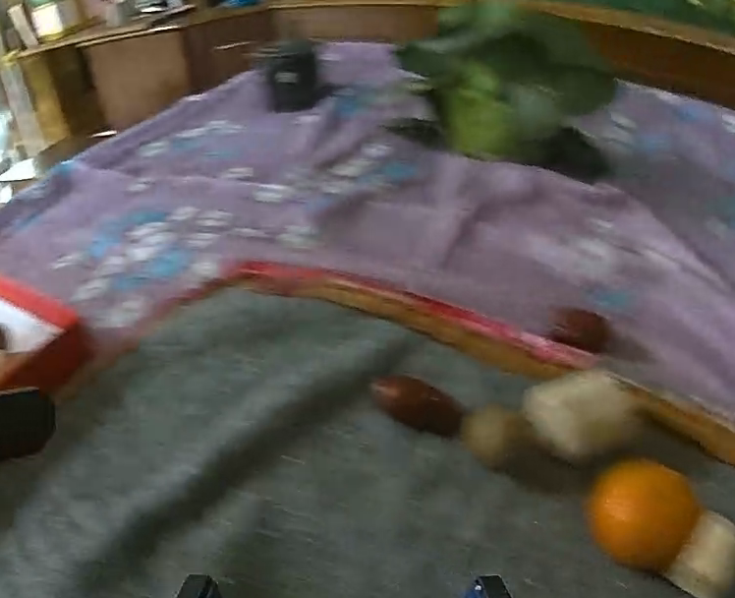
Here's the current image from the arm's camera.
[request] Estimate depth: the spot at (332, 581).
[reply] 173 mm.
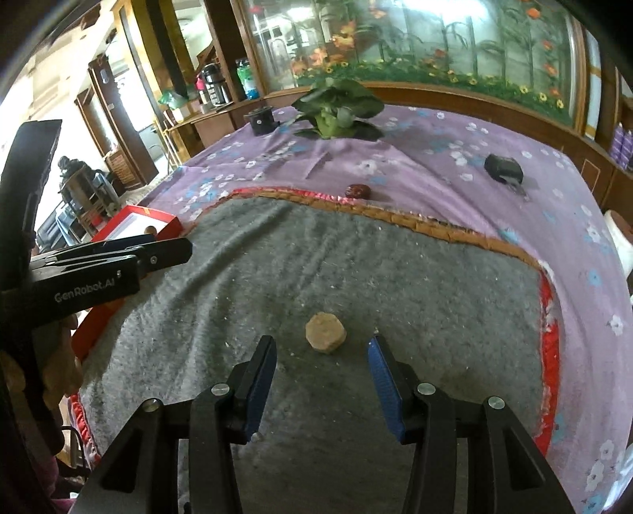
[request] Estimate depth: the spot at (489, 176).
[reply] 250 mm.
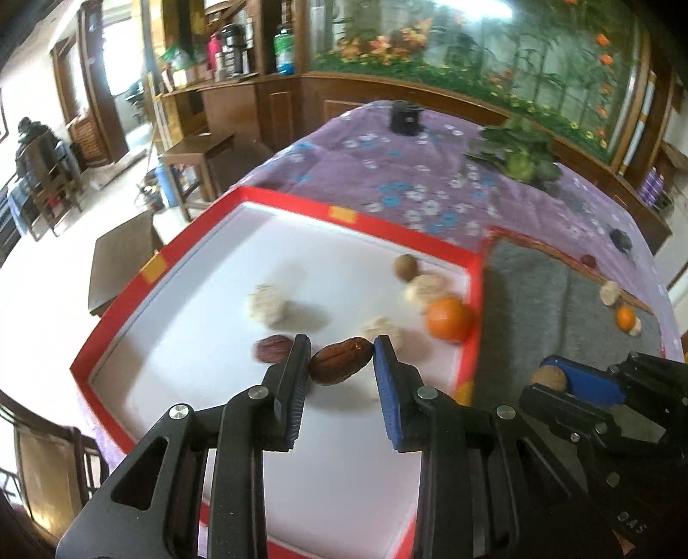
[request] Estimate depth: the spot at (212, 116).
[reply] 1237 mm.
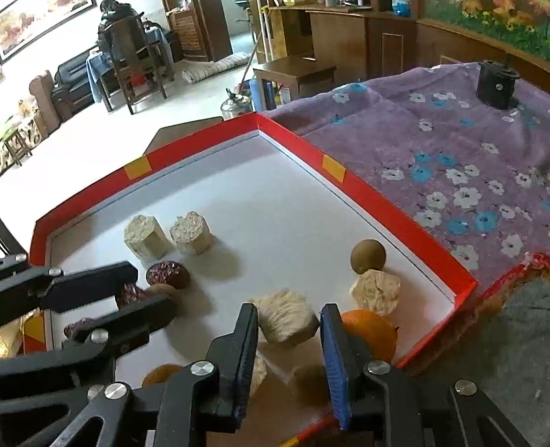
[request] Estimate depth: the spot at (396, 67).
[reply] 1204 mm.
